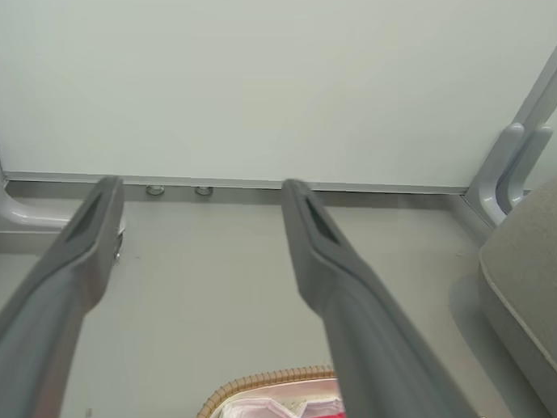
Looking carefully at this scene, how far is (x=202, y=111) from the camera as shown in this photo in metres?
0.637

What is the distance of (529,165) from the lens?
0.891m

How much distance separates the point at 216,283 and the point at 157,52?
0.386 meters

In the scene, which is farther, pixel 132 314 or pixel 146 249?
pixel 146 249

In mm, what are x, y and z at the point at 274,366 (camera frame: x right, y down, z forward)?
(-8, 221, 585)

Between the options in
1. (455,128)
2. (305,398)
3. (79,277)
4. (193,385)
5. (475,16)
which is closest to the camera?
(79,277)

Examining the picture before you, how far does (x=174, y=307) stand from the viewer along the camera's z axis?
2.002 feet

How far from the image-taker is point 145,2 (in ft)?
1.635

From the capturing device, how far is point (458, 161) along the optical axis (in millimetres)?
855

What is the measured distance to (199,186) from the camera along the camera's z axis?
746mm

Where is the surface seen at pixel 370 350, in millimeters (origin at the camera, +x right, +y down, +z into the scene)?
(15, 24, 73)

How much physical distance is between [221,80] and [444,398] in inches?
23.69

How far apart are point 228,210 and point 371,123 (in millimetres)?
316

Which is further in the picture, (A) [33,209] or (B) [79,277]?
(A) [33,209]

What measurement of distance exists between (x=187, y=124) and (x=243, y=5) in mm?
212

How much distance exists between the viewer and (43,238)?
2.081ft

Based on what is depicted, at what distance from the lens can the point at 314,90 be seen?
0.667m
